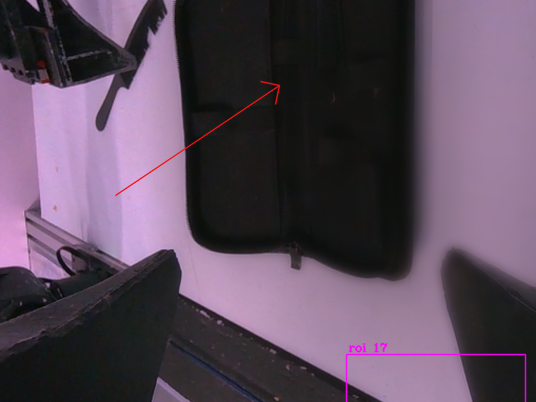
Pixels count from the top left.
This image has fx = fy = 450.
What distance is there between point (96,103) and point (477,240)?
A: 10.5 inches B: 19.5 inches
B
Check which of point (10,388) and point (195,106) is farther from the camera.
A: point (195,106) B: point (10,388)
A
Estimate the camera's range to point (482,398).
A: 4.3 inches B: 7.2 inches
A
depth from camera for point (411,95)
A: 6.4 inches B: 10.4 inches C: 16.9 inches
B
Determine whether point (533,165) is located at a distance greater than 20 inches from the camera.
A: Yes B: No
B
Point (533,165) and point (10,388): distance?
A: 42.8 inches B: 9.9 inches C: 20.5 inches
B
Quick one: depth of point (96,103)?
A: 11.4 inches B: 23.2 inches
B
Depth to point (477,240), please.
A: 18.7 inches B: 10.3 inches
B
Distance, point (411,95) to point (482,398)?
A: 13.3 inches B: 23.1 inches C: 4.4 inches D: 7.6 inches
D
